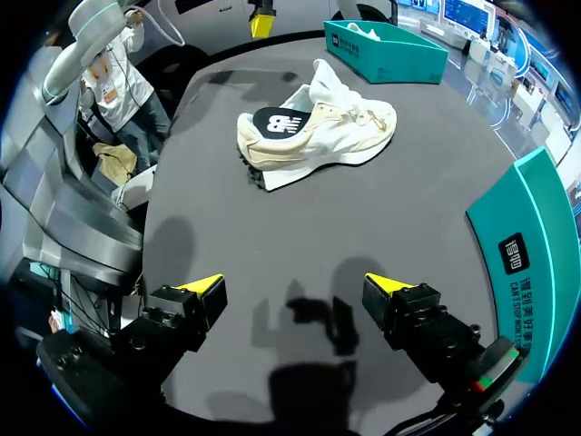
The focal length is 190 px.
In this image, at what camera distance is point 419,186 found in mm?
274

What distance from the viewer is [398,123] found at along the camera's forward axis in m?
0.34

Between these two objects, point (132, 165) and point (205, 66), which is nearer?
point (132, 165)

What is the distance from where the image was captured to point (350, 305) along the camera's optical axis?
0.717 ft

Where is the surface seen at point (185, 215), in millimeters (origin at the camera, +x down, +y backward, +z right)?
(12, -319, -203)

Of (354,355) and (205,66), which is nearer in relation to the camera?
(354,355)

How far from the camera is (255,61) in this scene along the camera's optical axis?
61.9 centimetres

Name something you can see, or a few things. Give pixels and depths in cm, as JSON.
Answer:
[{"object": "shoe", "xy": [319, 131], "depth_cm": 24.2}]

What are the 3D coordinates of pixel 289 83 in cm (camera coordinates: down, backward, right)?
(-36.4, -47.2, -1.6)

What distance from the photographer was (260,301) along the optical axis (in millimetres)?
238

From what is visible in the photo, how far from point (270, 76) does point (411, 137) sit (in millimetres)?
465

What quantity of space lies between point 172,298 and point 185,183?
1.167 ft

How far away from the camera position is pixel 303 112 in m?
0.28

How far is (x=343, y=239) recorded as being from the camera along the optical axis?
0.26m

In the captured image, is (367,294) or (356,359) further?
(356,359)

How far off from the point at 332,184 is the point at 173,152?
16.01 inches

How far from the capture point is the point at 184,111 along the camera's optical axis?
512 millimetres

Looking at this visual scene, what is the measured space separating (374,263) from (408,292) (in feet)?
0.58
